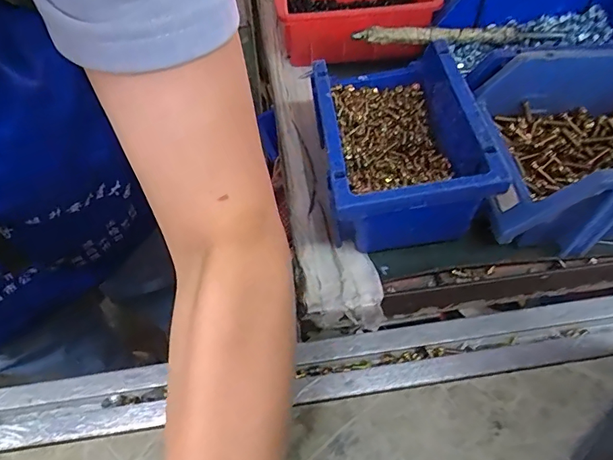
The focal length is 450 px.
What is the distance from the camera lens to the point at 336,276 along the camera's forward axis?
0.308 metres

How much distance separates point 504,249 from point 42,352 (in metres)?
0.725

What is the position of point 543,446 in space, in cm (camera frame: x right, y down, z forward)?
(14.0, 12.8, 26.5)

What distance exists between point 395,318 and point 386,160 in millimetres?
115

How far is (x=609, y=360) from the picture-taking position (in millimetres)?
293

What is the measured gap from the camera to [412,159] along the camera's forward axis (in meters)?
0.341

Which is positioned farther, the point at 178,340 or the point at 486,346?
the point at 486,346

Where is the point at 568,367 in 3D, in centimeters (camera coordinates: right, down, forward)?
(17.0, 8.9, 29.1)

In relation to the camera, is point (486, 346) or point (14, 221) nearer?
point (486, 346)

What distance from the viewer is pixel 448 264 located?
310 millimetres

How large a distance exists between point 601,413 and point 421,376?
108 mm

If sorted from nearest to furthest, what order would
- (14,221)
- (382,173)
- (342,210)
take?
(342,210), (382,173), (14,221)

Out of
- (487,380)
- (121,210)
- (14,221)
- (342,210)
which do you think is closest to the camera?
(342,210)

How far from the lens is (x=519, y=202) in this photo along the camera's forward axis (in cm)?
28.3

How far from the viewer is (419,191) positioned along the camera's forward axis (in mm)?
258

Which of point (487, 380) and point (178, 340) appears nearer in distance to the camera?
point (178, 340)

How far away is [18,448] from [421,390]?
257mm

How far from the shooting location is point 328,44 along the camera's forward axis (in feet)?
1.365

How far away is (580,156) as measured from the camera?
0.329 meters

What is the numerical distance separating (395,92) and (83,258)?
1.499 feet

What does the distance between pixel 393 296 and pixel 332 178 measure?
9.1cm

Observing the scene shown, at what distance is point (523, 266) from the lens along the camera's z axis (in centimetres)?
30.8

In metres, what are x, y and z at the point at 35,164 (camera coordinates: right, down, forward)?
(-0.275, -0.066, 0.455)
